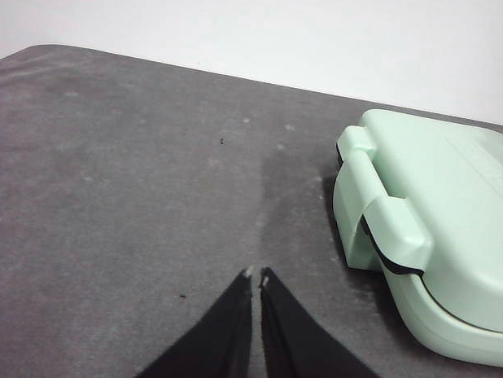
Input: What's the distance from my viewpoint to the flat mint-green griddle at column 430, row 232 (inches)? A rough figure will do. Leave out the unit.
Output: 9
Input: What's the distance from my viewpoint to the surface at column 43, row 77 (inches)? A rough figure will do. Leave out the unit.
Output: 21
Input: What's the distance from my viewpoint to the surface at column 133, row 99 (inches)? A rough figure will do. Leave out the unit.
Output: 20
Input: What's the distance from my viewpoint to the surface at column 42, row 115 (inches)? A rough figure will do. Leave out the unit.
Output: 17
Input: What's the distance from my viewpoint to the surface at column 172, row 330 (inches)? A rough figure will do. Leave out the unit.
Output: 9
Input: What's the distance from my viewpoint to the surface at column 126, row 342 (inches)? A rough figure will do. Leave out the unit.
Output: 9
